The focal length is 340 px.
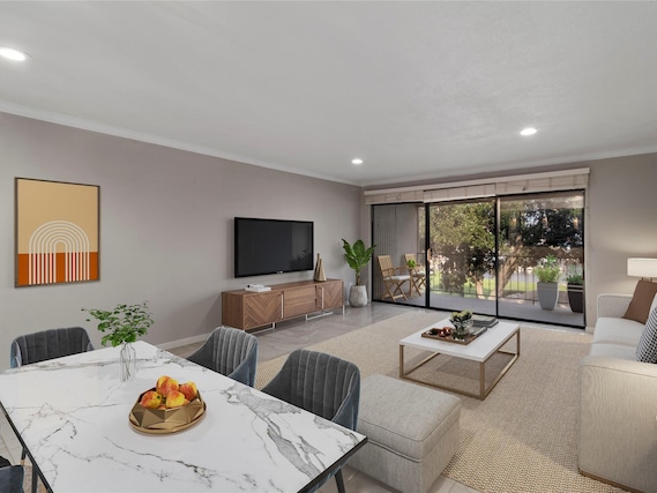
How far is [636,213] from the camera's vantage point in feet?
14.6

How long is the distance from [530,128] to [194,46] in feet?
11.1

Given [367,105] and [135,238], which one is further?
[135,238]

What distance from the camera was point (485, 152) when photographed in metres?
4.72

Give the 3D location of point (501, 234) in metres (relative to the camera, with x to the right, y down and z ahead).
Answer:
(2.89, -0.19, 5.64)

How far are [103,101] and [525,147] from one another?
15.5ft

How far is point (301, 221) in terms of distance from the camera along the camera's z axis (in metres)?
6.01

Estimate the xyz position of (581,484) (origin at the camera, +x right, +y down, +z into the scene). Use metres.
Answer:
(1.39, 1.31, 1.85)

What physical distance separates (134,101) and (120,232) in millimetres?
1516

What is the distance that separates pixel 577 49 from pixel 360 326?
4207 mm

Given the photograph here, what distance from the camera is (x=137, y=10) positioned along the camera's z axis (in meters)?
1.87

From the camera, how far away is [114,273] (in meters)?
3.85

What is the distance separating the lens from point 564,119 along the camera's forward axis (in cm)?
337

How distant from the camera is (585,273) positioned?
190 inches

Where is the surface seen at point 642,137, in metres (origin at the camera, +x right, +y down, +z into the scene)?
(3.74, -1.29, 3.97)

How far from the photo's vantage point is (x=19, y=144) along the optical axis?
10.7 feet

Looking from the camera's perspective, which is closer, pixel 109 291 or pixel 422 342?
pixel 422 342

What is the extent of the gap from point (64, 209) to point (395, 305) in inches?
217

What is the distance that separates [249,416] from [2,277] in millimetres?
3240

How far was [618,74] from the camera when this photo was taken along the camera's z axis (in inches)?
96.4

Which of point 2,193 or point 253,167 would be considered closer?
point 2,193

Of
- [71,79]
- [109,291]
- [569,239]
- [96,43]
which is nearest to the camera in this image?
[96,43]

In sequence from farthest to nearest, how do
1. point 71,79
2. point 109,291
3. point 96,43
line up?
point 109,291
point 71,79
point 96,43
